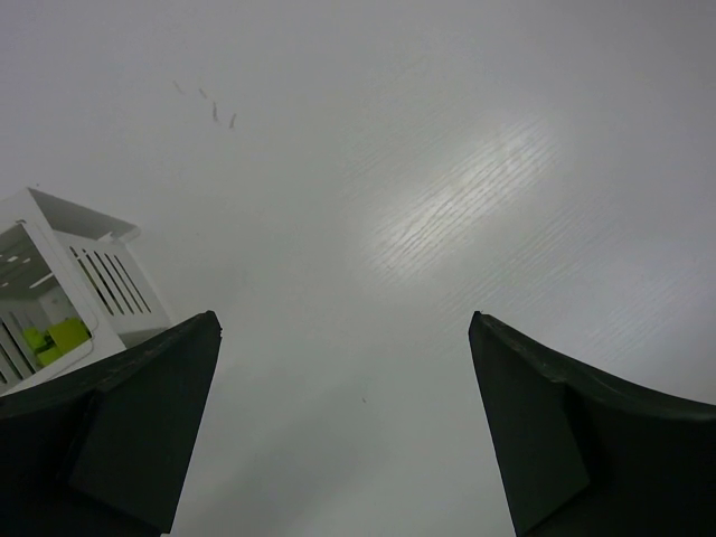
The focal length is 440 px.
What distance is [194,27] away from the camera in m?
0.380

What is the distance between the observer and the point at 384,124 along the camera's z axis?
378 mm

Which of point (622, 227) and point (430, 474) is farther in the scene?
point (622, 227)

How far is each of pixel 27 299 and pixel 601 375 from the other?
374 mm

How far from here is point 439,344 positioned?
36.3 cm

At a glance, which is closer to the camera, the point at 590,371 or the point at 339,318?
the point at 590,371

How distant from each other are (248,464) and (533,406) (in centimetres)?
31.1

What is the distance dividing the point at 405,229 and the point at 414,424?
16.0cm

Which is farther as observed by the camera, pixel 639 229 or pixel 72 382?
pixel 639 229

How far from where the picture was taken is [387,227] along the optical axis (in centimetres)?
37.0

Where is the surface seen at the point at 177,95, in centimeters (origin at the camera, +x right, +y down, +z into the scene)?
(-15.9, -14.9, 37.5)

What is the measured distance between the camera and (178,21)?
1.248 feet

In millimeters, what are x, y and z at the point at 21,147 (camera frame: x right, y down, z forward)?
(-288, -103, 367)

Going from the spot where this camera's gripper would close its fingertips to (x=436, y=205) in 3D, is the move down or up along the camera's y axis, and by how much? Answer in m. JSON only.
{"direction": "up", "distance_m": 0.073}

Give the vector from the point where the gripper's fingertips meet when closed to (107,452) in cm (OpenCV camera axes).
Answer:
(-4.3, 1.8, -6.4)

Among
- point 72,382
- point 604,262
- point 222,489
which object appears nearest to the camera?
point 72,382

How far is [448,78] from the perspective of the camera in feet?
1.257

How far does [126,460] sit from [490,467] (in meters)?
0.328

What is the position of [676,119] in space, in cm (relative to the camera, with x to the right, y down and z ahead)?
(28.0, -13.4, 38.7)

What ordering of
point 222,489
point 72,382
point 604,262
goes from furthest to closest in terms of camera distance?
point 604,262 → point 222,489 → point 72,382

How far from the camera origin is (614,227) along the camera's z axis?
376 mm

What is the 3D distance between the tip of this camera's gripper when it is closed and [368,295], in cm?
21.6

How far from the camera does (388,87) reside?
1.250 feet

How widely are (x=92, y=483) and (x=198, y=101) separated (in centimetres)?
35.9

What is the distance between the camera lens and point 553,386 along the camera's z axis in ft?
0.281

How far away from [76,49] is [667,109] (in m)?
0.522

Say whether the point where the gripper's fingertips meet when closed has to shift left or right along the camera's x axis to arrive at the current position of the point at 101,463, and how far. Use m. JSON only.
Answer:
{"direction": "left", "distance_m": 0.043}
